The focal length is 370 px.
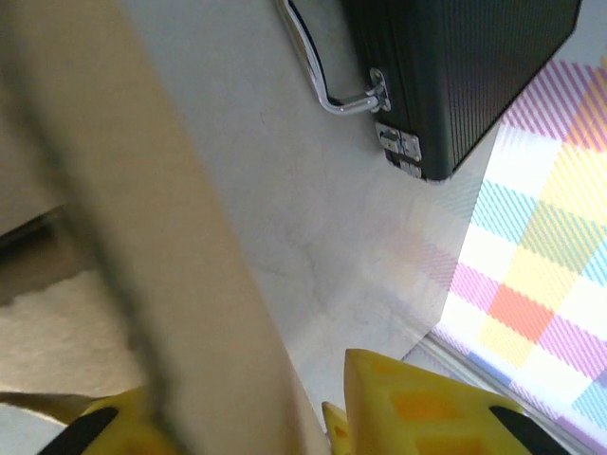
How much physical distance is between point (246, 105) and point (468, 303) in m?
0.636

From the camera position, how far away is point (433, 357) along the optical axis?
80.9 centimetres

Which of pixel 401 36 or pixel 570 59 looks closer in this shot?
pixel 401 36

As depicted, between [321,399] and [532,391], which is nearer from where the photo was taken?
[321,399]

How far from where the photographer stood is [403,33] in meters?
0.203

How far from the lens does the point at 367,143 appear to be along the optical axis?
321mm

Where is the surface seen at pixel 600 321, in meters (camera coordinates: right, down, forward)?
(0.430, 0.132, 0.524)

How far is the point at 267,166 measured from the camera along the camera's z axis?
0.258m

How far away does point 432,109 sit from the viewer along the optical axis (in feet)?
0.795

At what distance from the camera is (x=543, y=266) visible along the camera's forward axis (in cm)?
54.9

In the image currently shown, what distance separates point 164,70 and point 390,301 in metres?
0.451

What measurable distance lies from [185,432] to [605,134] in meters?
0.529

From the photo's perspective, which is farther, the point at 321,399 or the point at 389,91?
the point at 321,399

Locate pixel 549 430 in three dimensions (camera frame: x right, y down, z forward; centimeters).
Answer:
(45.9, 37.0, 67.4)

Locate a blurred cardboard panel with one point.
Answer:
(142, 237)

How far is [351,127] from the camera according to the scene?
29.7 cm

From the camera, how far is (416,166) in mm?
303

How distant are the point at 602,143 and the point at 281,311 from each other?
1.343 ft
